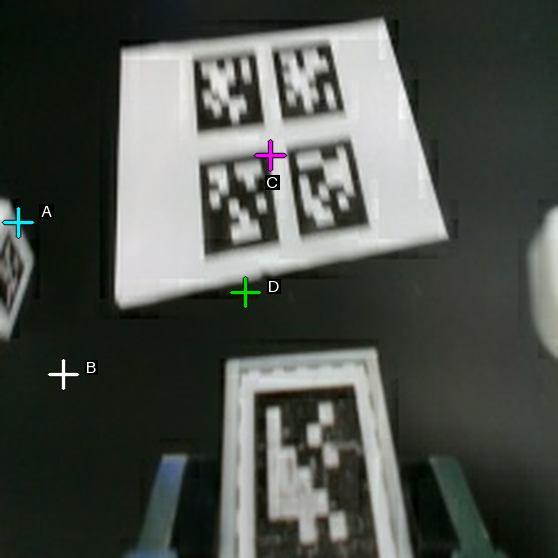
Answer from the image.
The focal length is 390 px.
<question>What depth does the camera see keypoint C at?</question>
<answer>27.4 centimeters or so.</answer>
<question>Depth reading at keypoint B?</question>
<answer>It's about 21.3 centimeters away.</answer>
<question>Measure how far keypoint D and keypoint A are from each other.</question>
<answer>Roughly 12.8 centimeters in a straight line.</answer>
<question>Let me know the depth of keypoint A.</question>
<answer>I'd say 22.1 centimeters.</answer>
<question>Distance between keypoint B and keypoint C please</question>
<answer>~14.7 centimeters</answer>
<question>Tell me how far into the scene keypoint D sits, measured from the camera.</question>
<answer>Depth: 23.7 centimeters.</answer>
